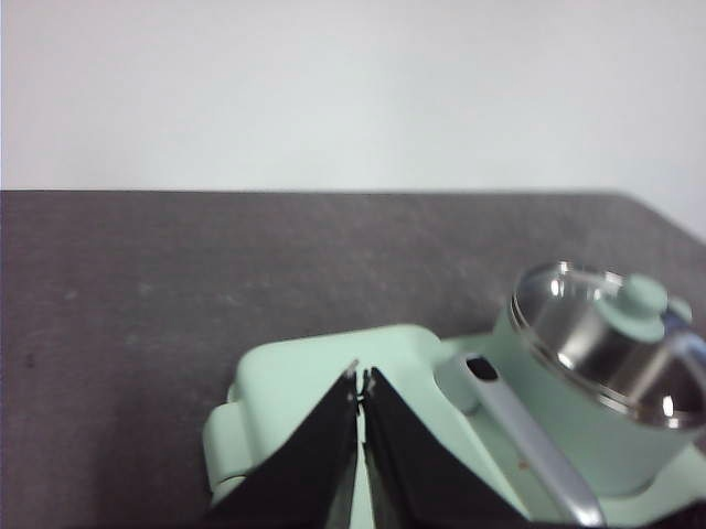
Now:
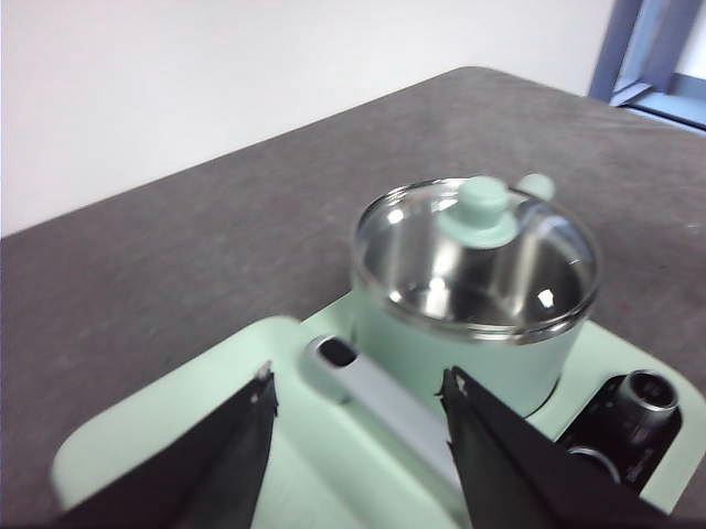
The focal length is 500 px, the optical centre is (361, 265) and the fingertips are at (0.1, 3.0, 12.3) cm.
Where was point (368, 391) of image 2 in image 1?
[502, 408]
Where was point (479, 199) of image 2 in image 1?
[643, 296]
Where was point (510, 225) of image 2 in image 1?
[660, 328]
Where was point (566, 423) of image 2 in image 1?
[647, 520]
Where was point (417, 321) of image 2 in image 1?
[555, 369]
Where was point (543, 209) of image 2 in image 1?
[685, 331]
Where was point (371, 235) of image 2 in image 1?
[529, 292]
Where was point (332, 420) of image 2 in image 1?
[455, 423]
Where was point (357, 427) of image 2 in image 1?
[476, 436]
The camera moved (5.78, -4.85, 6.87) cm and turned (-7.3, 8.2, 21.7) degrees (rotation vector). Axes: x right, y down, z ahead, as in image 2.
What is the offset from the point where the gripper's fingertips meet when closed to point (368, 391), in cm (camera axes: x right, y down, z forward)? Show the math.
Match in image 1: (502, 408)
Lens distortion: small
Corrected for the turn = (502, 408) rotated by (7.3, -8.2, -21.7) degrees = (455, 294)
Shift in y = 294 − 391 = -97 px
Pixels from centre = 294 − 265 = 29 px
Depth = (focal length × move down − pixels from centre × move ahead) ÷ shift = (500 × (-4.85) − 29 × 6.87) ÷ (-97) = (-2425 − 199.23) ÷ (-97) = -2624.23 ÷ (-97) = 27.1 cm
Right of the camera = (x − centre x) × depth ÷ focal length = (368 − 361) × 27.1 ÷ 500 = 0.4 cm
Down from the camera = (y − centre y) × depth ÷ focal length = (391 − 265) × 27.1 ÷ 500 = 6.8 cm
From the fingertips = (right, down, depth) − fingertips = (0.4, 6.8, 27.1) − (0.1, 3.0, 12.3) = (0.3, 3.8, 14.8) cm
Between the fingers? no
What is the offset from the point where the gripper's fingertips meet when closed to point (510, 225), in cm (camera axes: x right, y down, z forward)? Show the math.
Match in image 1: (660, 328)
Lens distortion: small
Corrected for the turn = (660, 328) rotated by (7.3, -8.2, -21.7) degrees = (563, 169)
Shift in y = 169 − 225 = -56 px
Pixels from centre = 169 − 265 = -96 px
Depth = (focal length × move down − pixels from centre × move ahead) ÷ shift = (500 × (-4.85) − (-96) × 6.87) ÷ (-56) = (-2425 − (-659.52)) ÷ (-56) = -1765.48 ÷ (-56) = 31.5 cm
Right of the camera = (x − centre x) × depth ÷ focal length = (510 − 361) × 31.5 ÷ 500 = 9.4 cm
Down from the camera = (y − centre y) × depth ÷ focal length = (225 − 265) × 31.5 ÷ 500 = -2.5 cm
From the fingertips = (right, down, depth) − fingertips = (9.4, -2.5, 31.5) − (0.1, 3.0, 12.3) = (9.3, -5.5, 19.2) cm
Between the fingers? no
